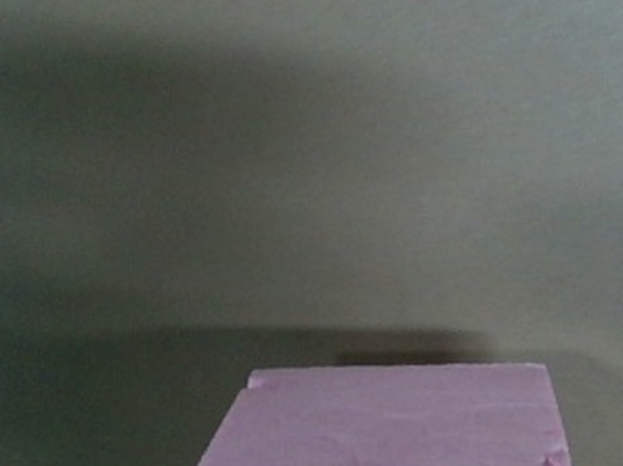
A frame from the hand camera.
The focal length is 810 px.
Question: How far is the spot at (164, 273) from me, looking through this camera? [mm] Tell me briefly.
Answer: The estimated depth of the spot at (164, 273) from the camera is 203 mm.

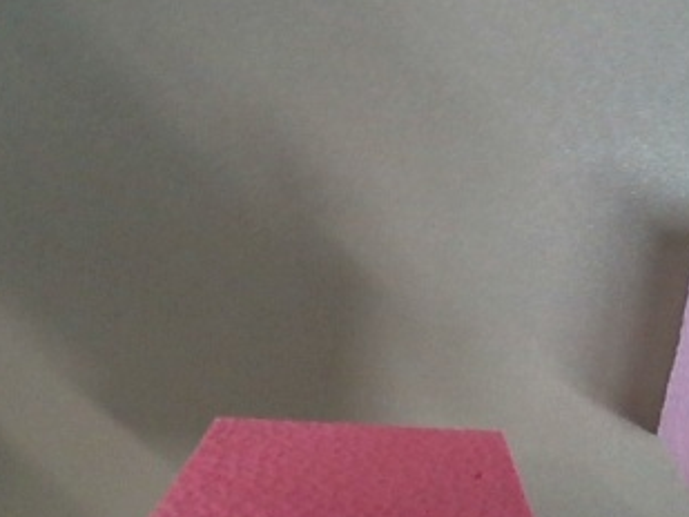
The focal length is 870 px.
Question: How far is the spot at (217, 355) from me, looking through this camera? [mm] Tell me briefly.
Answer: The estimated depth of the spot at (217, 355) from the camera is 251 mm.

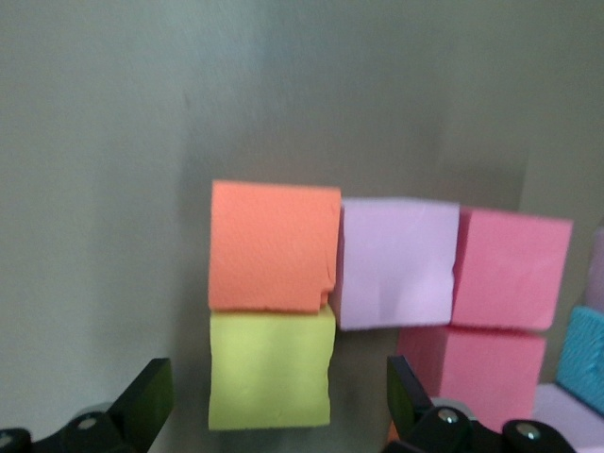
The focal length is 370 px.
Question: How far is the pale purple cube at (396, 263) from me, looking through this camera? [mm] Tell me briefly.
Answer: The estimated depth of the pale purple cube at (396, 263) from the camera is 173 mm.

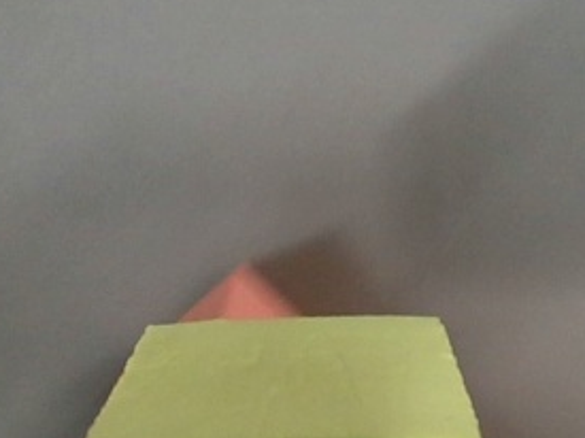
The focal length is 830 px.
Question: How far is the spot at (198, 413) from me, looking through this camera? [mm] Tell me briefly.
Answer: The estimated depth of the spot at (198, 413) from the camera is 132 mm.

